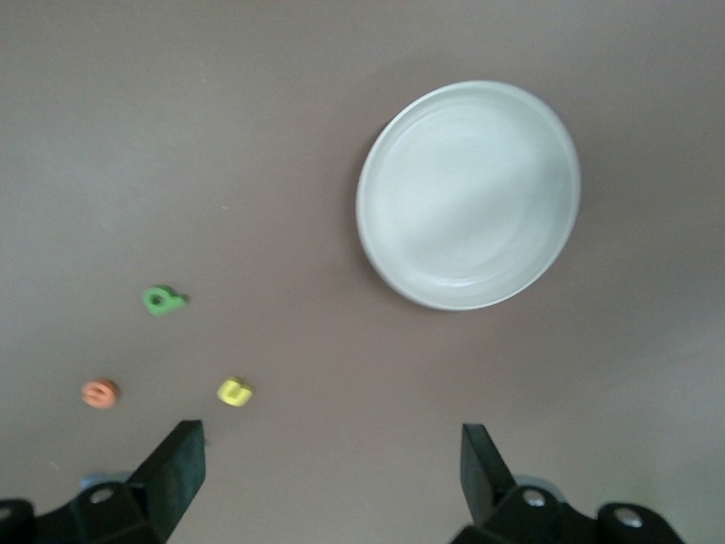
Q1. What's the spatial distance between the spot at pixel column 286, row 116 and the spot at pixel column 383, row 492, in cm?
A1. 41.0 cm

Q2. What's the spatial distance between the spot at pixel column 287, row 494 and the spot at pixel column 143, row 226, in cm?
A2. 32.1 cm

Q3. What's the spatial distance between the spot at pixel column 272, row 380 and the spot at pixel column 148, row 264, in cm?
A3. 16.0 cm

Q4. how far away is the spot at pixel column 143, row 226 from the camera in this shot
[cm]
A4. 38.3 cm

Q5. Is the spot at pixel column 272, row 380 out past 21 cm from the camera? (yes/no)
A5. yes

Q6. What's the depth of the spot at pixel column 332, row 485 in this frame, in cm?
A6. 48.4 cm

